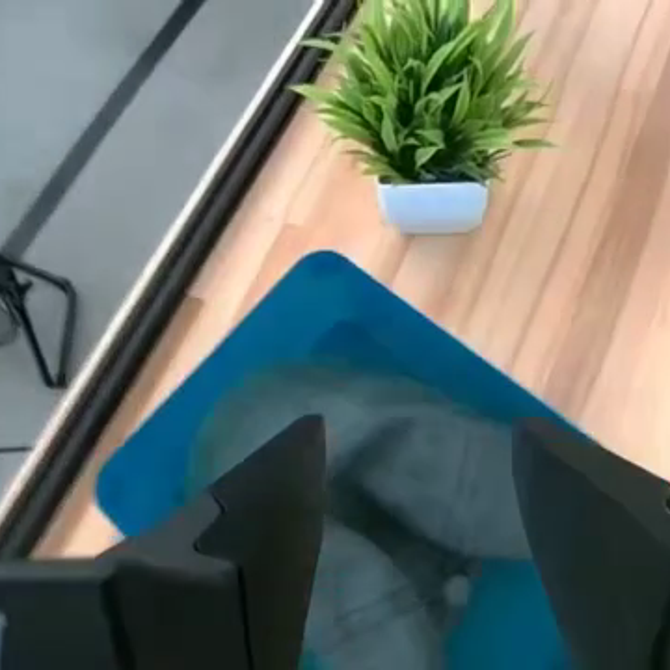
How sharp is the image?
The image is somewhat soft and lacks fine detail.

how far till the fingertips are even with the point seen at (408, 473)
approx. 16.7 cm

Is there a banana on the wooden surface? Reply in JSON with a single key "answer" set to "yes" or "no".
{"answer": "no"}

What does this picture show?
Dark gripper jaws are over a blue mat with a greyish shape on it, on a wood-grain surface with a leafy green plant in a small white pot and a grey floor beyond the edge.

